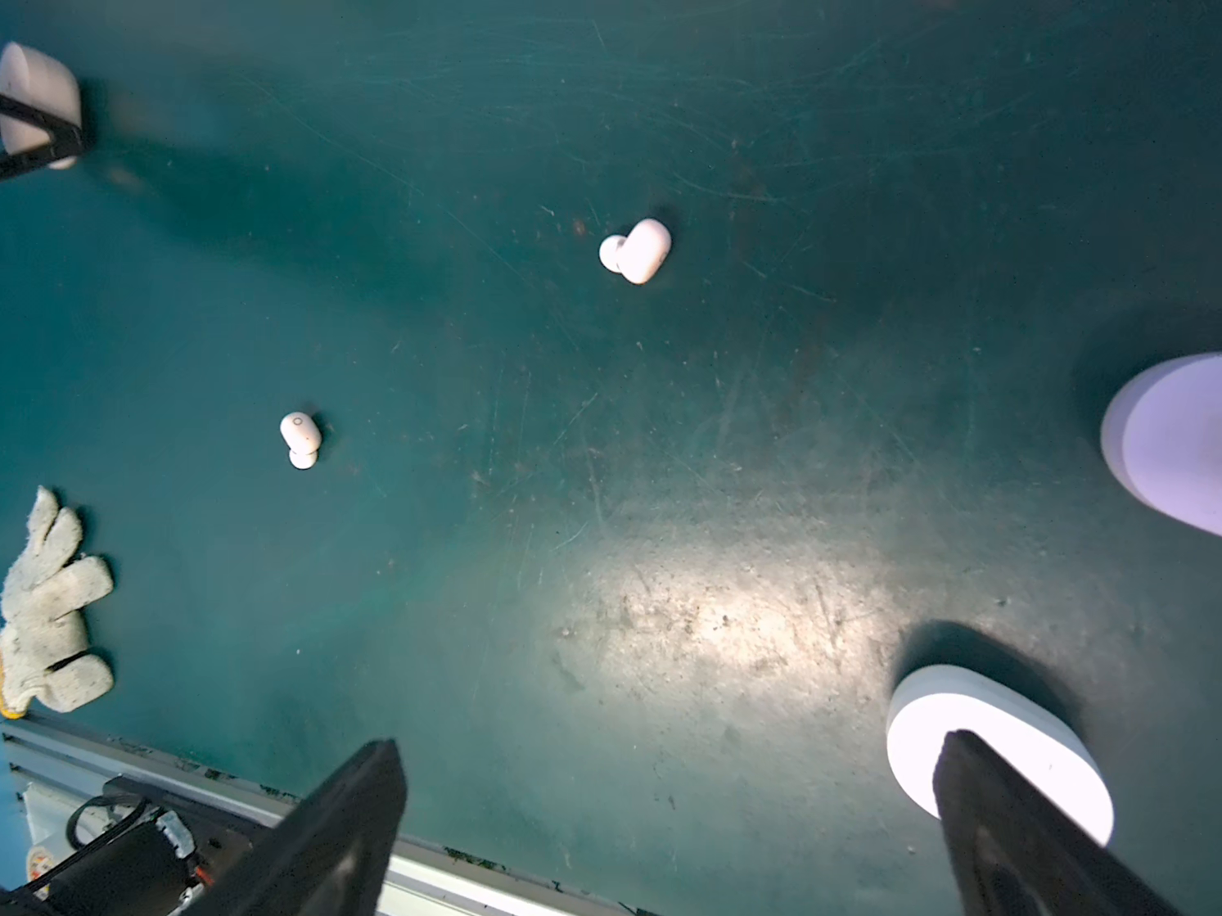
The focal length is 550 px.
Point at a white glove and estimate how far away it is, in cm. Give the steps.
Pixel: (49, 588)
Opposite edges: (53, 493), (53, 709)
Apparent size = 709 - 493 = 216 px
Real size: about 16.6 cm
Distance from the camera = focal length * real size / apparent size = 550 * 16.6 / 216 = 42.3 cm
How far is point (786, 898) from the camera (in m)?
0.223
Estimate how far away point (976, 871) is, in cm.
8.2
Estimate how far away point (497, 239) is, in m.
0.236
